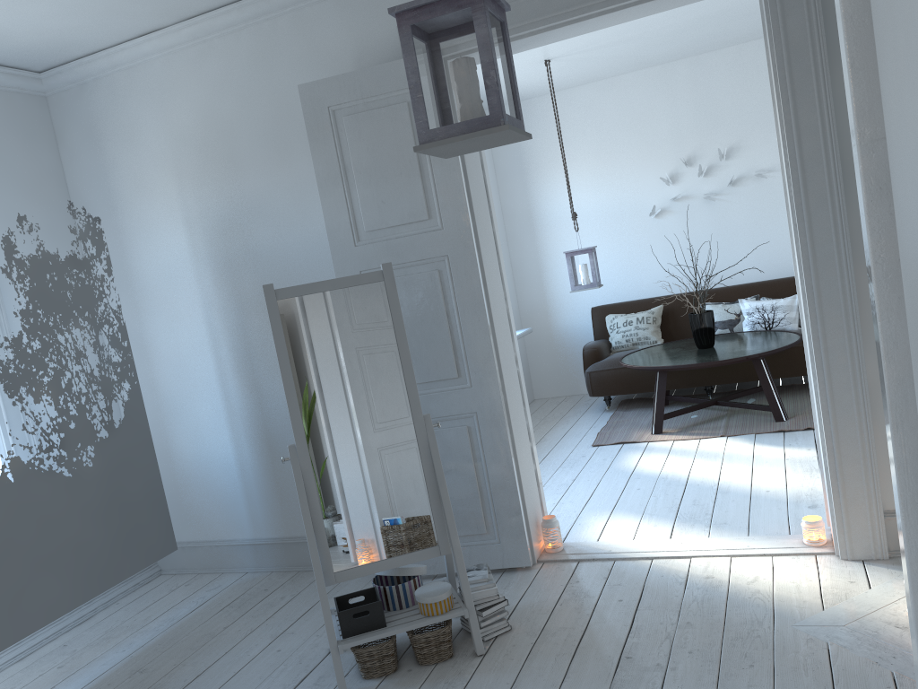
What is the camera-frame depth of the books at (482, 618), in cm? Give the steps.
Edges: (461, 623), (508, 613)
Real span parallel to the image plane ≈ 19.3 cm
Apparent span = √((508 - 461)² + (623 - 613)²) = 48 px
Focal length ≈ 790 px
Depth = focal length × real span / apparent span = 790 × 19.3 / 48 = 317.6 cm
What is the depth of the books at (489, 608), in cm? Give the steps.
Edges: (476, 612), (508, 603)
Real span parallel to the image plane ≈ 13.0 cm
Apparent span = √((508 - 476)² + (612 - 603)²) = 33 px
Depth = focal length × real span / apparent span = 790 × 13.0 / 33 = 311.2 cm
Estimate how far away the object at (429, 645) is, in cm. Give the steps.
Edges: (410, 645), (452, 633)
Real span parallel to the image plane ≈ 16.7 cm
Apparent span = √((452 - 410)² + (645 - 633)²) = 44 px
Depth = focal length × real span / apparent span = 790 × 16.7 / 44 = 299.8 cm
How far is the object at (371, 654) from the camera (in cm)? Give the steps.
Edges: (351, 650), (396, 637)
Real span parallel to the image plane ≈ 18.0 cm
Apparent span = √((396 - 351)² + (650 - 637)²) = 47 px
Depth = focal length × real span / apparent span = 790 × 18.0 / 47 = 302.6 cm
